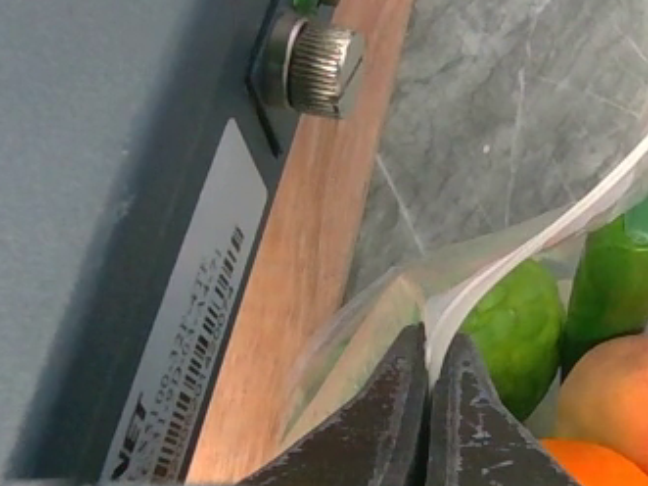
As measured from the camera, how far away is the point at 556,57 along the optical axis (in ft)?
1.35

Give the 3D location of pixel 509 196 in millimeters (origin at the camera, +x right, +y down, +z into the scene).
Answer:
(88, -22, 392)

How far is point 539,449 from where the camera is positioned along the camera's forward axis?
89mm

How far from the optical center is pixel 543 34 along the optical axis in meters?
0.41

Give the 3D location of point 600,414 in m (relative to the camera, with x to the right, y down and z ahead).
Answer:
(0.081, 0.051, 0.239)

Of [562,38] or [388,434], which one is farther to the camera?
[562,38]

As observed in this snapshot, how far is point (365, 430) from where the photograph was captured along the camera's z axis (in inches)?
3.82

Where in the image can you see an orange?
(609, 477)

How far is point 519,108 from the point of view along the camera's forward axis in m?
0.41

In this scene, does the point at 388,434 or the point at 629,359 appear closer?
the point at 388,434

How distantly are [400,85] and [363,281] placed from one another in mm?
101

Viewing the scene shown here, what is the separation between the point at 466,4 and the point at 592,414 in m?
0.25

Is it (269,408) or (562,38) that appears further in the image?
(562,38)

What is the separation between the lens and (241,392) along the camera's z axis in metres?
0.37

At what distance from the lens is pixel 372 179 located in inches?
15.95

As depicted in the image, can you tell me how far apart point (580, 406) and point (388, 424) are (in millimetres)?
165

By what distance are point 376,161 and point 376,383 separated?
30.1 centimetres

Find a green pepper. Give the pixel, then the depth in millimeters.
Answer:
(629,265), 233 millimeters

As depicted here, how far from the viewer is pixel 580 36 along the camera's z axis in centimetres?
41.3
